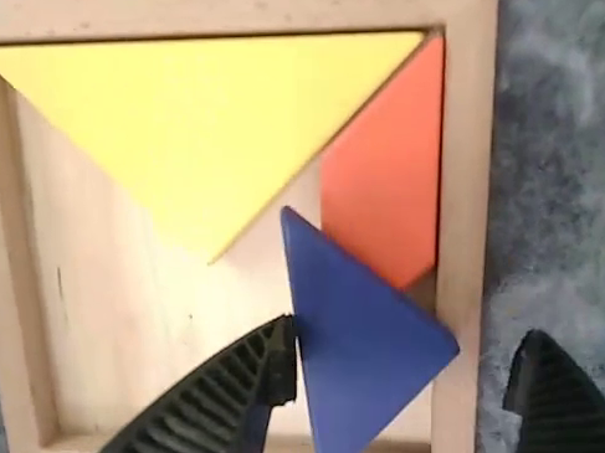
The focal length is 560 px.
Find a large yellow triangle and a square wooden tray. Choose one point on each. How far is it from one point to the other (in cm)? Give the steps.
Large yellow triangle: pixel (201, 111), depth: about 12.2 cm
Square wooden tray: pixel (6, 303), depth: about 13.9 cm
Offset in the image plane: about 6.8 cm
Depth offset = 13.9 - 12.2 = 1.7 cm
Total distance = sqrt(offset in the image plane^2 + depth offset^2) = sqrt(6.8^2 + 1.7^2) = 7.0 cm
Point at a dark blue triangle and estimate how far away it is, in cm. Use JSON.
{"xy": [358, 340], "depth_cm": 11.9}
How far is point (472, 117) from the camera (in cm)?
11.6
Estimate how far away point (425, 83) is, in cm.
11.5
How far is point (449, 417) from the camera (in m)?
0.13
